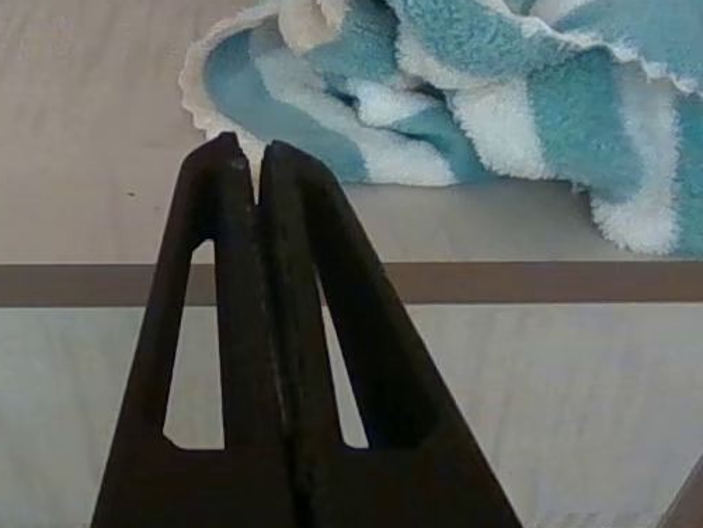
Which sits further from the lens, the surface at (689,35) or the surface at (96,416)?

the surface at (96,416)

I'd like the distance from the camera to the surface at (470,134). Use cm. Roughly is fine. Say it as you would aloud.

thirty-two centimetres

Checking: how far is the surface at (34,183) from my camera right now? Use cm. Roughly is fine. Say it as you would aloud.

thirty-three centimetres

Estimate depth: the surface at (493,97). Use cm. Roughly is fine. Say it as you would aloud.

thirty-one centimetres

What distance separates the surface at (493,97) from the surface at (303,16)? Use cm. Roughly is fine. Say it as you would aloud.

nine centimetres

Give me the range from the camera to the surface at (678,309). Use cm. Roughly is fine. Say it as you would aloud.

thirty-six centimetres

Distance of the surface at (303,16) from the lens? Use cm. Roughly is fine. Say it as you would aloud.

thirty-five centimetres

